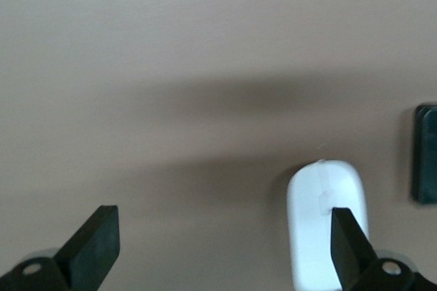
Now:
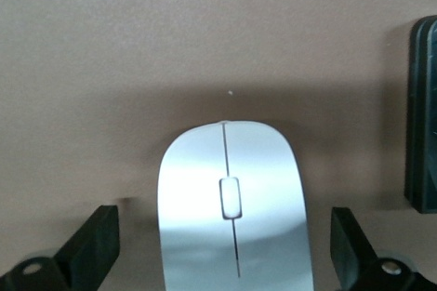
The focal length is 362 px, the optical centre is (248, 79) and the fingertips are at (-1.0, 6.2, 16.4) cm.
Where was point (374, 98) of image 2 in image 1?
[395, 143]
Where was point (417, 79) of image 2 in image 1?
[417, 136]
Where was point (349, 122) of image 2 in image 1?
[382, 156]
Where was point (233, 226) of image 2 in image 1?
[325, 219]
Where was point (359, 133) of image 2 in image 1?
[387, 161]
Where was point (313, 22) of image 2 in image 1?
[360, 108]
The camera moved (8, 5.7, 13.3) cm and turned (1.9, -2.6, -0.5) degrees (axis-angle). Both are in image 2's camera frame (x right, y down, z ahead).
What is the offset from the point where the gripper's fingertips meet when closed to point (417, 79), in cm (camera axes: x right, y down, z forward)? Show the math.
In image 1: (417, 136)
Lens distortion: small
Without the rotation = (417, 136) rotated by (-1.9, 2.6, 0.5) degrees = (438, 151)
Parallax in y = 151 - 79 = 72 px
Pixels from centre = 151 - 79 = 72 px
Depth = (focal length * move down - pixels from centre * move ahead) / parallax = (362 * 5.7 - 72 * 13.3) / 72 = (2063.4 - 957.6) / 72 = 1105.8 / 72 = 15.4 cm
Right of the camera = (x - centre x) * depth / focal length = (417 - 248) * 15.4 / 362 = 7.2 cm
Down from the camera = (y - centre y) * depth / focal length = (79 - 79) * 15.4 / 362 = 0.0 cm
Offset = (right, down, depth) - fingertips = (7.2, 0.0, 15.4) - (-1.0, 6.2, 16.4) = (8.2, -6.2, -1.0) cm
Would the fingertips close on that exact spot? no
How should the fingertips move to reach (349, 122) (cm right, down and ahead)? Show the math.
In image 1: (382, 156)
Lens distortion: too large to triangulate
Estimated depth: about 15.7 cm
Right of the camera = (x - centre x) * depth / focal length = (349 - 248) * 15.7 / 362 = 4.4 cm
Down from the camera = (y - centre y) * depth / focal length = (122 - 79) * 15.7 / 362 = 1.9 cm
Offset = (right, down, depth) - fingertips = (4.4, 1.9, 15.7) - (-1.0, 6.2, 16.4) = (5.4, -4.3, -0.7) cm
Would the fingertips close on that exact spot? no
